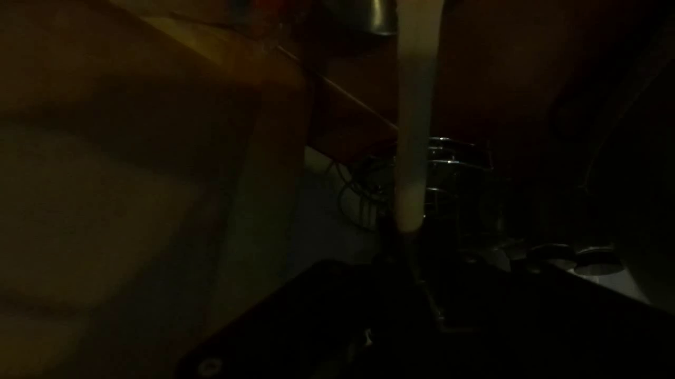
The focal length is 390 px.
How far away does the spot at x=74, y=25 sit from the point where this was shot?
The camera is separated from the spot at x=74, y=25 by 0.196 m.
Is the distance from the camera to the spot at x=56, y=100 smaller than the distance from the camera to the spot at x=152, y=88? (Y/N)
Y
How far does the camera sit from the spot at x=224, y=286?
The estimated depth of the spot at x=224, y=286 from the camera is 0.201 m.
